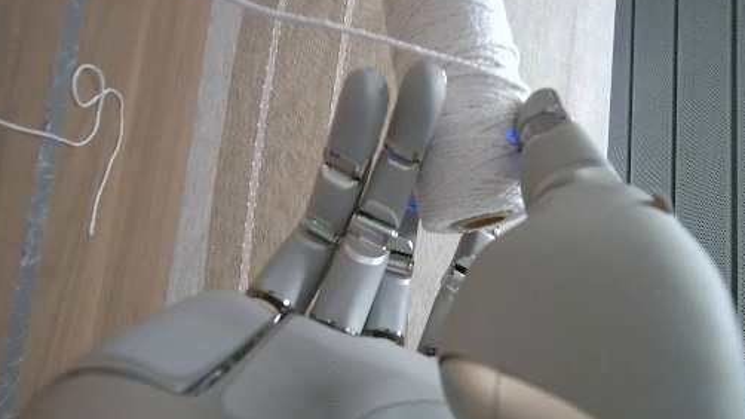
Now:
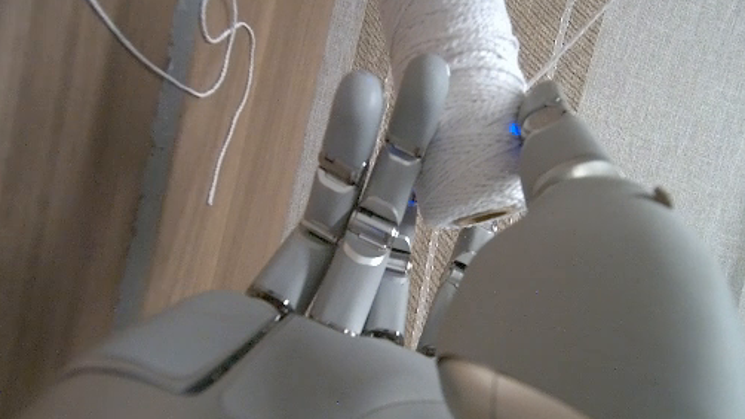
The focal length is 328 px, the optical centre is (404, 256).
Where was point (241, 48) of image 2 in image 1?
[110, 108]
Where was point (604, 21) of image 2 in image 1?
hidden
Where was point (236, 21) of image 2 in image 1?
[104, 88]
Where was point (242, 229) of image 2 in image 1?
[125, 260]
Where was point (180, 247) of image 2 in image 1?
[63, 271]
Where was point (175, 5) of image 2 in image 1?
[50, 83]
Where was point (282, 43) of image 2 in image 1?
[151, 101]
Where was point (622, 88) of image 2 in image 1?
hidden
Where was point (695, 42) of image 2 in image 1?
hidden
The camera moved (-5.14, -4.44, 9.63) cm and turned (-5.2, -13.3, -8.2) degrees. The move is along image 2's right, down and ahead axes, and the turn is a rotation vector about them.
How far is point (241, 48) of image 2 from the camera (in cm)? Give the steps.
Same point in image 1: (110, 108)
Lens distortion: small, but non-square pixels can throw off triangulation
Depth ~ 24.0 cm
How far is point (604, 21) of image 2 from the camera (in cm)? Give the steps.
Same point in image 1: hidden, so can't triangulate
Depth ~ 45.7 cm
